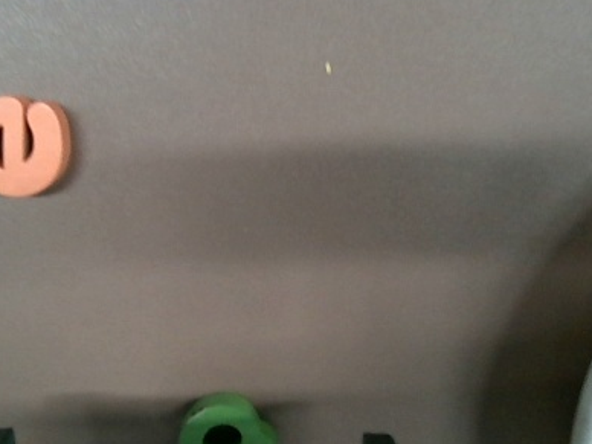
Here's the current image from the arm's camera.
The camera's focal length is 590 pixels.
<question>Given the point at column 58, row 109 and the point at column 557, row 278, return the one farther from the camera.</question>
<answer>The point at column 557, row 278.</answer>
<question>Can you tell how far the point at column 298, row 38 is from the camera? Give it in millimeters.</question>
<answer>Roughly 151 mm.</answer>
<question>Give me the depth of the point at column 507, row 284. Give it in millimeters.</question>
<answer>Roughly 169 mm.</answer>
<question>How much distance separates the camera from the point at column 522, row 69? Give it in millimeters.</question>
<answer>Roughly 158 mm.</answer>
